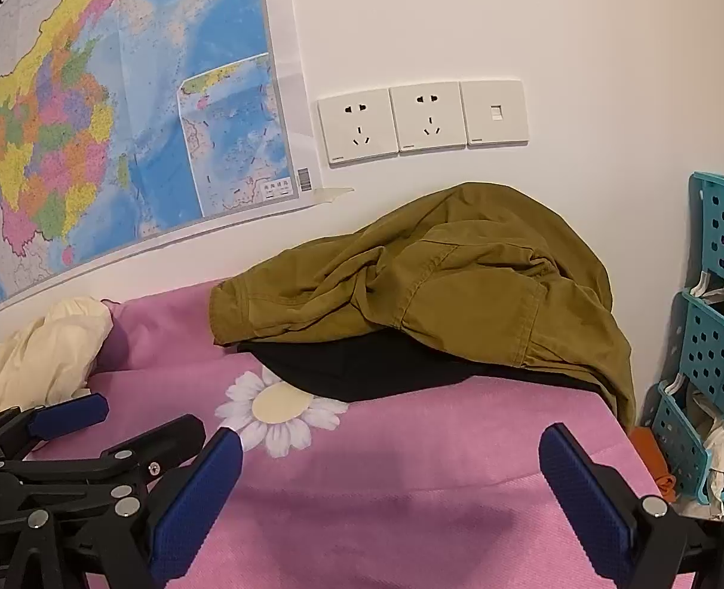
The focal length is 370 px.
Along the camera's viewing axis, pixel (187, 504) is 6.8 centimeters out.
The range from the camera to pixel (109, 266) is 48.6 centimeters.
The camera is separated from pixel (324, 373) by 33.5 centimeters.
